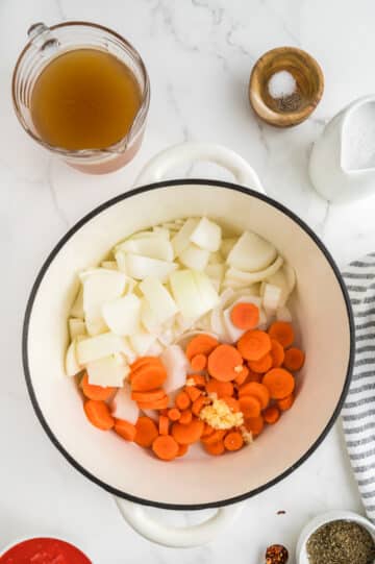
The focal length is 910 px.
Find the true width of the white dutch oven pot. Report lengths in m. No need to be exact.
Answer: 0.26 m
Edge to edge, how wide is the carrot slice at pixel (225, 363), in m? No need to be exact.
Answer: 0.03 m
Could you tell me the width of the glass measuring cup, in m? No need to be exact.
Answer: 0.11 m
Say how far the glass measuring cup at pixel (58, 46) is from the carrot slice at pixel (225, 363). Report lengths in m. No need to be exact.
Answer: 0.30 m
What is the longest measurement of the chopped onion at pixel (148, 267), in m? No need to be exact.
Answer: 0.04 m
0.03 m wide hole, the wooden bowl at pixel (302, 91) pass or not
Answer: no
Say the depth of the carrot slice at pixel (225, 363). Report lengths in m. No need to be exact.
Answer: 0.76 m
